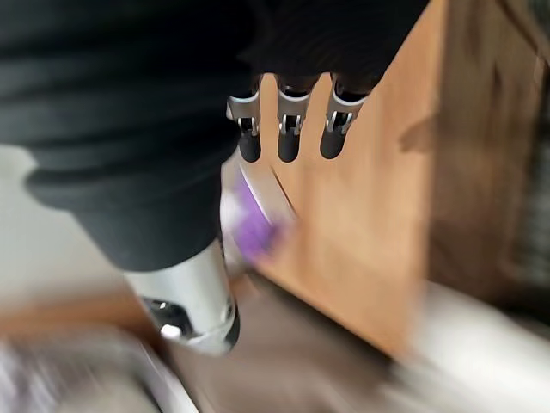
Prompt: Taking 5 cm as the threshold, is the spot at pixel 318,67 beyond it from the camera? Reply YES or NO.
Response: YES

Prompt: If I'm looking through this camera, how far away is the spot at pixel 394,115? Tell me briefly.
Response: 19.1 cm or so.

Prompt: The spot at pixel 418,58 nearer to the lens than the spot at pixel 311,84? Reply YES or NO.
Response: NO

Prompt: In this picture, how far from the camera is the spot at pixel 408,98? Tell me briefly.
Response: Somewhere near 18.2 cm.

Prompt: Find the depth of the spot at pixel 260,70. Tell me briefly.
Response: Close to 6.3 cm.

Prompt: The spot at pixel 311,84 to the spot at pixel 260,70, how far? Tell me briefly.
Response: Somewhere around 7.0 cm.

